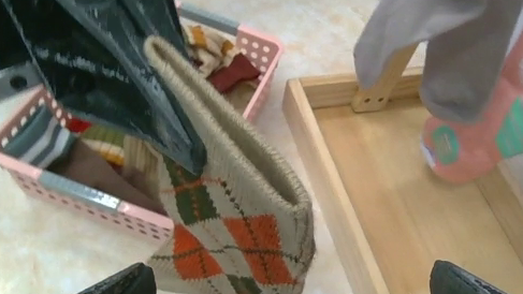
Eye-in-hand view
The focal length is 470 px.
### For the wooden stand seen at (409, 220) to come in line with the fixed gripper, does it have to move right?
Options: No | Yes
No

### Tell me: right or left, which direction moves the gripper away from the argyle sock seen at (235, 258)?
Options: left | right
right

### What is the depth of the argyle sock relative to the wooden stand seen at (409, 220), as seen from the camera: farther or closer?
Options: closer | farther
closer

